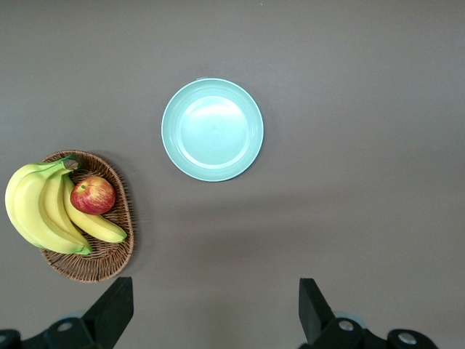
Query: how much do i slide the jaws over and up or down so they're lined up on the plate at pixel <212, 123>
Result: left: 3.5 cm / up: 13.5 cm
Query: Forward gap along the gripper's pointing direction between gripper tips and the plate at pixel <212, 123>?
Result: 41.0 cm
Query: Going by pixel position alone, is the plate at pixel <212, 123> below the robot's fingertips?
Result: no
